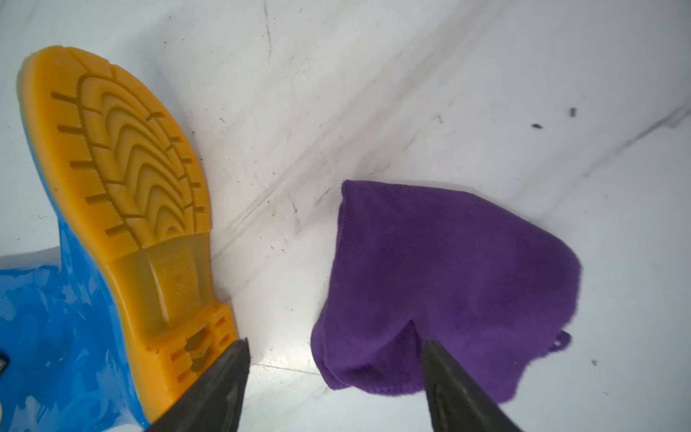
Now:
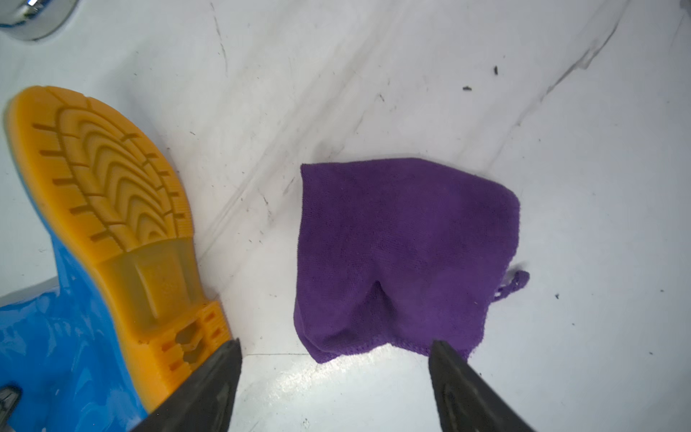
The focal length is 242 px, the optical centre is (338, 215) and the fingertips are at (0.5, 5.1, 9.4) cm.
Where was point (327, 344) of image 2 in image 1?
[348, 377]
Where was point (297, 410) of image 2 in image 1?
[299, 427]
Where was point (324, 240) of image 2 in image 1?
[360, 269]
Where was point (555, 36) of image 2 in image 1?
[647, 85]
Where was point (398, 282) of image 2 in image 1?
[442, 333]
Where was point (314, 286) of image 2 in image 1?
[345, 319]
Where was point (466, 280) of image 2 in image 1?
[513, 341]
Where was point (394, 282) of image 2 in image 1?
[438, 332]
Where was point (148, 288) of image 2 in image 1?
[160, 289]
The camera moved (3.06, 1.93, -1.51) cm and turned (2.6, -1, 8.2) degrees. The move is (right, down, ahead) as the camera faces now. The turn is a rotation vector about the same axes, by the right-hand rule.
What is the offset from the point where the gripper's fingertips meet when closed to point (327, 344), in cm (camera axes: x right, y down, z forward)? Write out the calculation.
In image 1: (348, 377)
Lens distortion: small
With the camera's turn undone = (348, 377) rotated by (-2.6, 1, -8.2) degrees = (377, 390)
Disparity in x = 377 - 327 = 50 px
Pixels from centre = 377 - 338 = 39 px
Depth = (focal length * move right - pixels from centre * move ahead) / disparity = (242 * 3.06 - 39 * (-1.51)) / 50 = (740.52 - (-58.89)) / 50 = 799.41 / 50 = 16.0 cm
Right of the camera: about -0.7 cm
Down from the camera: about 8.0 cm
Offset = (right, down, depth) - fingertips = (-0.7, 8.0, 16.0) - (0.5, 5.1, 9.4) = (-1.2, 2.9, 6.6) cm
Between the fingers? no
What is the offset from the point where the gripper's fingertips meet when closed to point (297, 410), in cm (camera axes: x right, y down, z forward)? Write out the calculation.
In image 1: (299, 427)
Lens distortion: small
With the camera's turn undone = (299, 427) rotated by (-2.6, 1, -8.2) degrees = (334, 450)
Disparity in y = 450 - 410 = 40 px
Pixels from centre = 450 - 215 = 235 px
Depth = (focal length * move down - pixels from centre * move ahead) / disparity = (242 * 1.93 - 235 * (-1.51)) / 40 = (467.06 - (-354.85)) / 40 = 821.91 / 40 = 20.5 cm
Right of the camera: about -3.5 cm
Down from the camera: about 15.4 cm
Offset = (right, down, depth) - fingertips = (-3.5, 15.4, 20.5) - (0.5, 5.1, 9.4) = (-4.0, 10.3, 11.1) cm
Between the fingers? no
